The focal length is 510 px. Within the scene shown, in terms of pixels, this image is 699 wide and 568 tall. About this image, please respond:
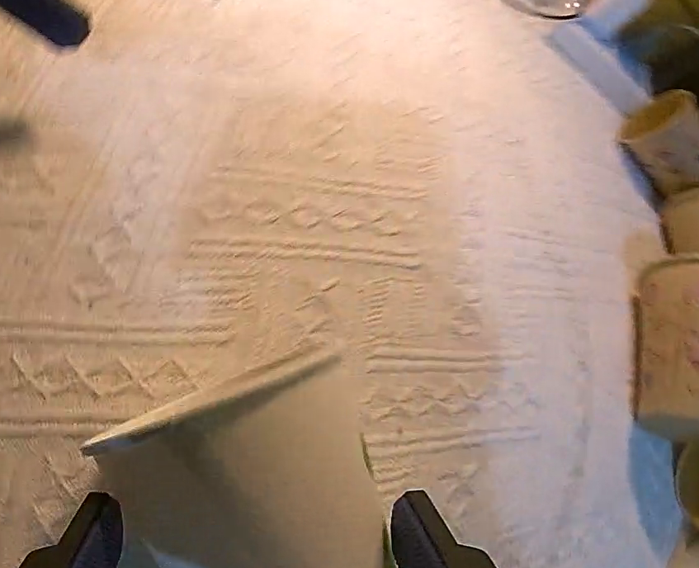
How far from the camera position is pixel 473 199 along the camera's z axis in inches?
9.23

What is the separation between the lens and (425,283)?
0.672 ft

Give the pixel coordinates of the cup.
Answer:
[256,527]

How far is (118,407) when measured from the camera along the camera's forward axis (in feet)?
0.462

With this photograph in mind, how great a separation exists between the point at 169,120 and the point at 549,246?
18.8cm

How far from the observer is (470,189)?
236mm

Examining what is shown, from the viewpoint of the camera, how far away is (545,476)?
0.199m

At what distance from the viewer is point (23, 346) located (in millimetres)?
134

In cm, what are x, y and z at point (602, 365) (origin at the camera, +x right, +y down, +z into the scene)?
(13.2, 3.6, 23.8)

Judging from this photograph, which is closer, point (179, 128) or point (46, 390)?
point (46, 390)

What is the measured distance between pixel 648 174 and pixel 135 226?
1.170 feet

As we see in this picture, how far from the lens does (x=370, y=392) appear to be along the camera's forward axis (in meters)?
0.178

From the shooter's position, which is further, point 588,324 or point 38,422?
point 588,324

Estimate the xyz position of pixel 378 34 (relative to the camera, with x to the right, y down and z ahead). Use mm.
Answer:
(20, -136, 252)

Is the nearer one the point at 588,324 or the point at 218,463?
the point at 218,463

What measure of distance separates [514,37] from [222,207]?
26.2 centimetres

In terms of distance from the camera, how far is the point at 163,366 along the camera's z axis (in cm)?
15.1

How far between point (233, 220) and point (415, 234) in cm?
7.6
